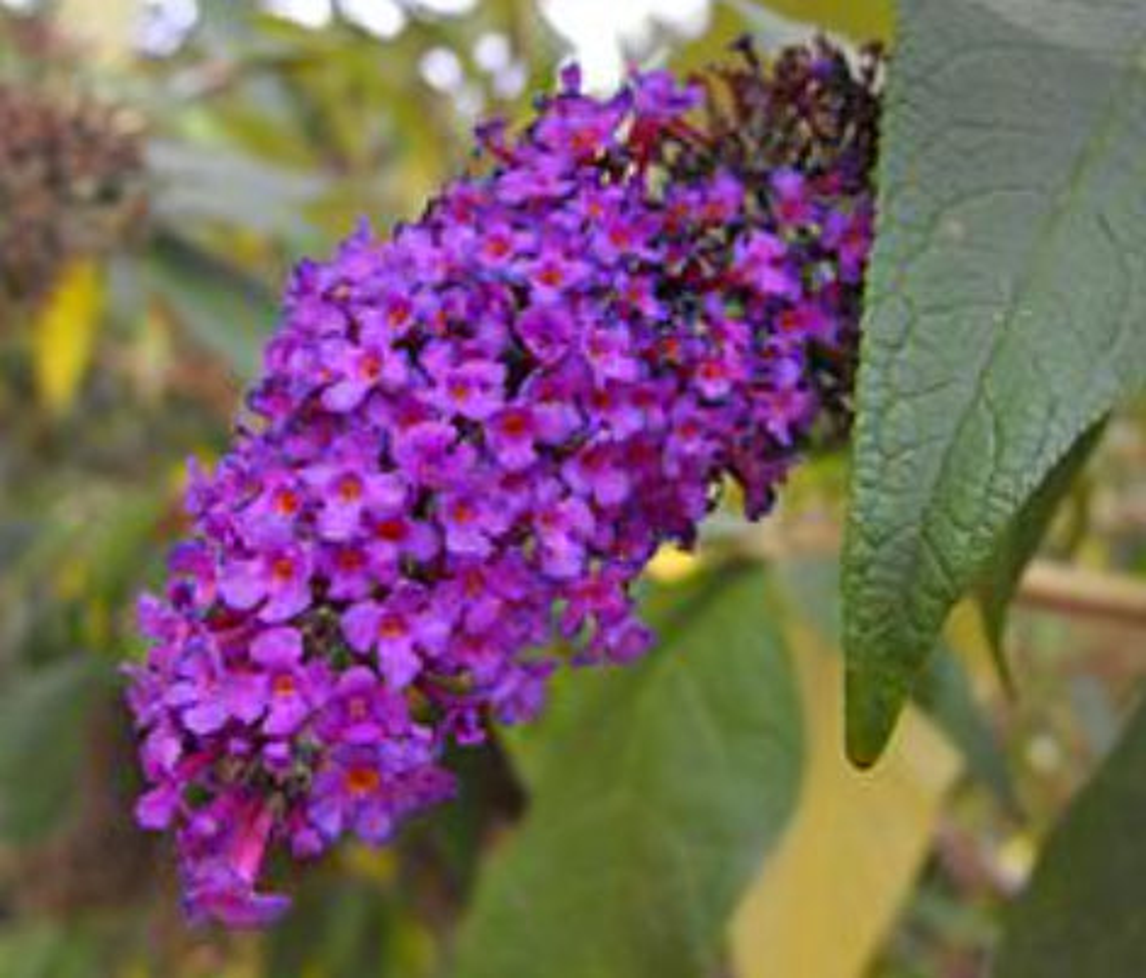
From where the picture was taken, the small purple flower @ (x=285, y=679) is about 318 mm away.
From where the picture was taken, the yellow-green leaf @ (x=66, y=334) is about 655 mm away.
From where the picture was taken, the clustered florets is about 327 mm away.
The physical length of the clustered florets comes to roughly 104 mm.
The span of the clustered florets from edge to edge is 49 mm.
The width of the yellow-green leaf @ (x=66, y=334) is 12 mm.
From one end to the other, the small purple flower @ (x=285, y=679) is roughly 10 mm.
